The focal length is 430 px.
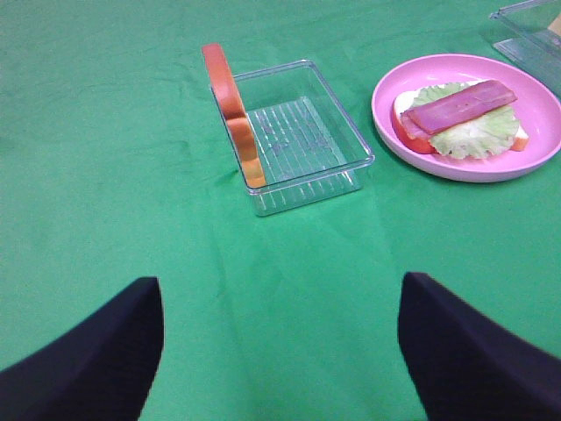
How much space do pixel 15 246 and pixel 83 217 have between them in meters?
0.068

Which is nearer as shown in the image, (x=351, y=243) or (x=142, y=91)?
(x=351, y=243)

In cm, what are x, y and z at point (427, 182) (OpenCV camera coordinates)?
(16.0, -0.9, 46.7)

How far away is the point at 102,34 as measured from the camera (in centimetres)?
70.3

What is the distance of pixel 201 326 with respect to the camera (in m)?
0.373

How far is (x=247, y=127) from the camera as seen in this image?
1.331 feet

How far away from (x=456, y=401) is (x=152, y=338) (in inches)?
2.82

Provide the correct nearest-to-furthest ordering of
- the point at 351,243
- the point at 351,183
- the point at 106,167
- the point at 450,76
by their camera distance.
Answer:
the point at 351,243 < the point at 351,183 < the point at 106,167 < the point at 450,76

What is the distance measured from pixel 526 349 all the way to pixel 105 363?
0.260 ft

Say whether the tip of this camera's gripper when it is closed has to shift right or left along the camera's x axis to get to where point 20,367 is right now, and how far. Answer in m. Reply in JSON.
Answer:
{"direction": "left", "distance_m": 0.044}

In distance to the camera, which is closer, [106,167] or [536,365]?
[536,365]

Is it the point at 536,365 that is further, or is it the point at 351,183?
the point at 351,183

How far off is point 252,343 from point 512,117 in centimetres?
37.4

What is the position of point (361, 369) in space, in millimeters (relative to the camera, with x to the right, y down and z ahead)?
(65, 141, 344)

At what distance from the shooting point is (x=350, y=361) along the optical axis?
34.8 cm

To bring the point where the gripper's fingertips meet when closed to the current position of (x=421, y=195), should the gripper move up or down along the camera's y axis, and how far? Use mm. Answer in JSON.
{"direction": "up", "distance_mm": 28}

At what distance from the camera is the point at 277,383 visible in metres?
0.340

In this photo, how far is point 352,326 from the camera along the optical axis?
0.367 meters

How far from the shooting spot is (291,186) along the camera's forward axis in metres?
0.419

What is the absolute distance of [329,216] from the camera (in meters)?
0.443

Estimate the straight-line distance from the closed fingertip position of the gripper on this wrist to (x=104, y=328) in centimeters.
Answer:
4.8

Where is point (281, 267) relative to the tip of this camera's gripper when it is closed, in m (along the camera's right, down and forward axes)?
(0.003, 0.040, 0.286)

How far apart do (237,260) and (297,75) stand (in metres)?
0.263

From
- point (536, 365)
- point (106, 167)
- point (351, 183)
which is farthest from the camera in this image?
point (106, 167)

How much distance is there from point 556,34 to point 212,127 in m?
0.509

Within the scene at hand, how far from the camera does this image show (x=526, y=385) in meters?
0.067

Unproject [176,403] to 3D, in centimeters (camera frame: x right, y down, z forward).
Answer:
(-7.8, 16.3, 33.4)
